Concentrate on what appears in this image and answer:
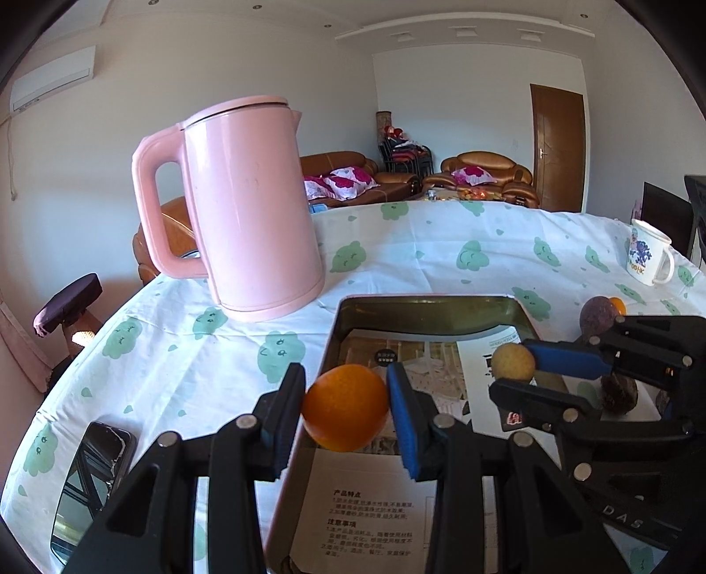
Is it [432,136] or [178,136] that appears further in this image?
[432,136]

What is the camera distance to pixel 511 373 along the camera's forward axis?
0.114m

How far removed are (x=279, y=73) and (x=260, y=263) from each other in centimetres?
326.5

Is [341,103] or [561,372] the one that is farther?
[341,103]

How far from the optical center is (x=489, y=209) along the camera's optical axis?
378 millimetres

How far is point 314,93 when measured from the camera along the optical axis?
2673 mm

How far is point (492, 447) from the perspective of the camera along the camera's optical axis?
6.6 centimetres

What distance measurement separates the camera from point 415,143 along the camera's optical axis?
141.88 inches

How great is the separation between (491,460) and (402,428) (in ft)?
0.106

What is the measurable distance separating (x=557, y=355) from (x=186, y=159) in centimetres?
32.5

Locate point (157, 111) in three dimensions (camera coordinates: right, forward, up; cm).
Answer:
(-156.6, 139.9, 158.1)

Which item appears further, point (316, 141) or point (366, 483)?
point (316, 141)

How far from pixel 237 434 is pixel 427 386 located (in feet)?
0.492

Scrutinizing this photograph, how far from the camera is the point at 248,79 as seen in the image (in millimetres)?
1938

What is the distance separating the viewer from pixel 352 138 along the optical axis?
3.461 m

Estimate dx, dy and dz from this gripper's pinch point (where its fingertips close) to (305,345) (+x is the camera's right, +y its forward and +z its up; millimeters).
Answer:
(-36, 112, -4)

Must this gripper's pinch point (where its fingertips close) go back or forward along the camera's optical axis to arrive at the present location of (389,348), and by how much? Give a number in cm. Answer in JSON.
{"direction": "forward", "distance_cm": 9.1}

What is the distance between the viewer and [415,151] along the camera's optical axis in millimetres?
3435

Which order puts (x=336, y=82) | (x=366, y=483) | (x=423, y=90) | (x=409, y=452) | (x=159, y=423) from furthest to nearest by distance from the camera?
(x=423, y=90) → (x=336, y=82) → (x=159, y=423) → (x=366, y=483) → (x=409, y=452)

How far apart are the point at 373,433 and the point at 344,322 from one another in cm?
12.7

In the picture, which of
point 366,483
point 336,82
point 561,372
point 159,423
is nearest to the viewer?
point 561,372

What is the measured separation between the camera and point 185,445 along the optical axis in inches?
2.60

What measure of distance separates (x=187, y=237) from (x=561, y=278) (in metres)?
1.242

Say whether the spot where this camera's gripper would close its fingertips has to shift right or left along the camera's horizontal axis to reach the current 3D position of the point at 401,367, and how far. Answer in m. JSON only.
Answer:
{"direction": "right", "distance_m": 0.024}

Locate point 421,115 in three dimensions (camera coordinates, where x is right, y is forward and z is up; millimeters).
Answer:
(1216, 3463, 3010)

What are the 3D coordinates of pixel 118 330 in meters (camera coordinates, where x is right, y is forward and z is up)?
(-0.272, 0.237, -0.034)

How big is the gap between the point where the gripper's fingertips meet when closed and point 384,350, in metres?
0.095
